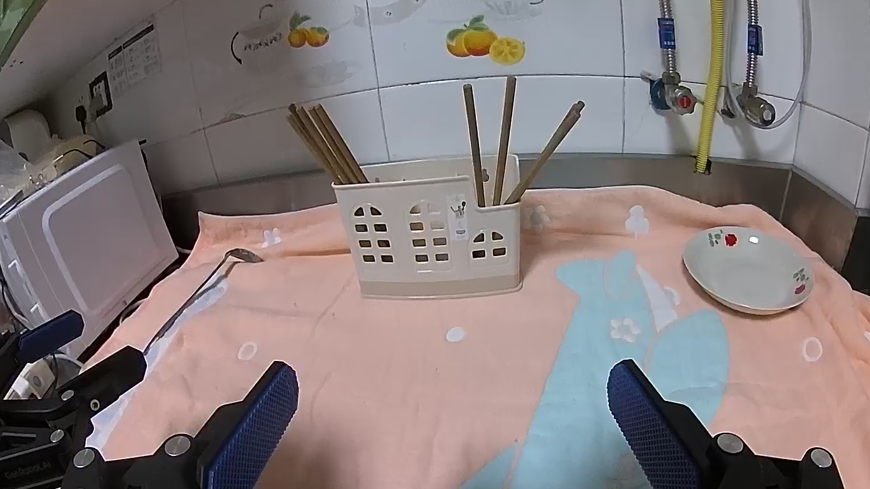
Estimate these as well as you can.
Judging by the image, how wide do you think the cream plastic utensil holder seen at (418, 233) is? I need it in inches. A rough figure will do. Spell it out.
Seven inches.
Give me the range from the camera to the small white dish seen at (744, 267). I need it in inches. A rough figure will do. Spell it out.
Fifteen inches.
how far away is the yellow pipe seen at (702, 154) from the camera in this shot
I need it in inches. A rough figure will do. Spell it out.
Seventeen inches.
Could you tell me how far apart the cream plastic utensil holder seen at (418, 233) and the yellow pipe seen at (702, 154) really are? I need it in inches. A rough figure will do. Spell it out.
Sixteen inches.
